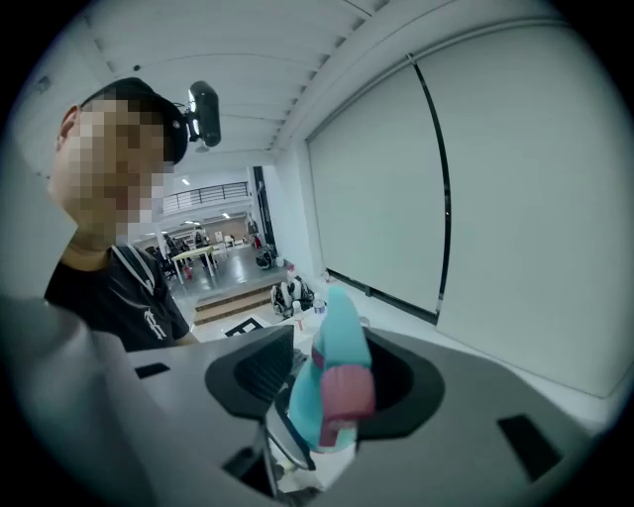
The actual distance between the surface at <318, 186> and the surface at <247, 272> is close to 270 cm.
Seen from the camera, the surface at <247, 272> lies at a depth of 348 cm.
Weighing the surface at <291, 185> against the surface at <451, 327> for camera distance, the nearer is the surface at <451, 327>.
